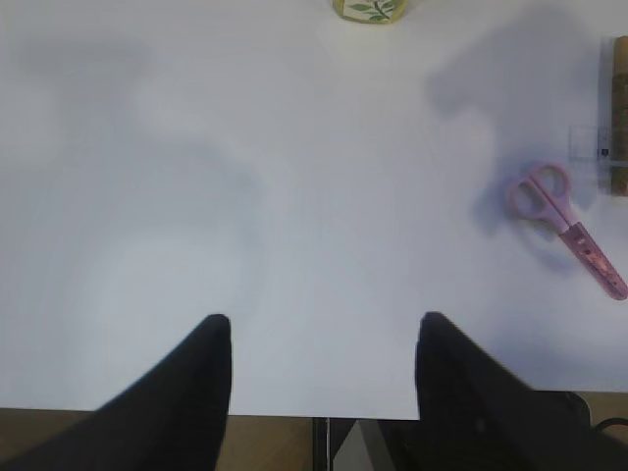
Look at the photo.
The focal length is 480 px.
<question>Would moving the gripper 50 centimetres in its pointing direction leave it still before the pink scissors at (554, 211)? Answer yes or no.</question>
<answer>no</answer>
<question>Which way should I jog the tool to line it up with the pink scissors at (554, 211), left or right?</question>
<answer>right</answer>
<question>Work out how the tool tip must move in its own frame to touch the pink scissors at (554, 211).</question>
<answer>right: 0.185 metres, down: 0.058 metres and forward: 0.259 metres</answer>
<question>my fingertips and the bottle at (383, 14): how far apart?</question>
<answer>0.325 metres</answer>
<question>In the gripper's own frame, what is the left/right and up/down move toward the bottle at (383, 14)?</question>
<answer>right: 0.049 metres and up: 0.087 metres</answer>
